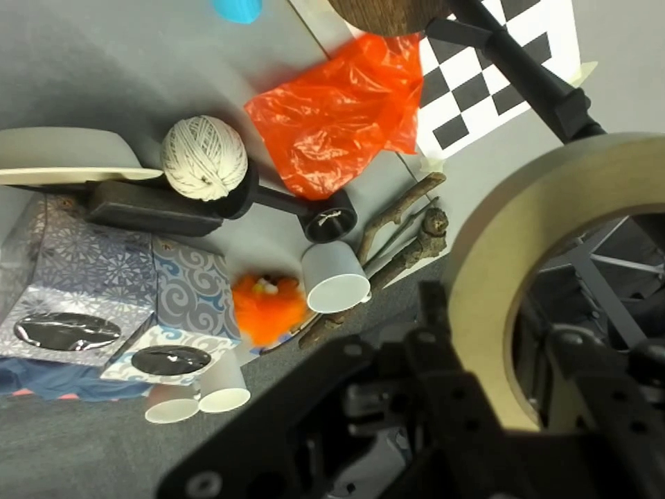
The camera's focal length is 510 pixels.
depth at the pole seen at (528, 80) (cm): 29
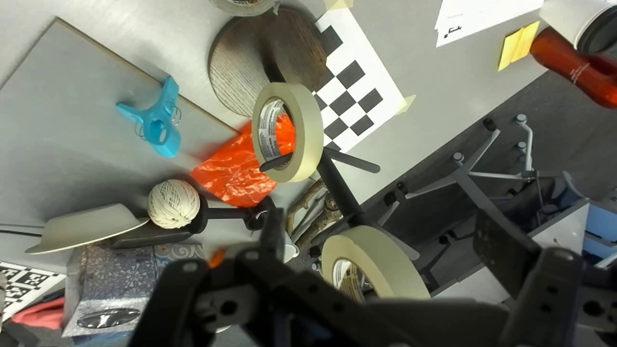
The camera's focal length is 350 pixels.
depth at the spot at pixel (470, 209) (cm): 303
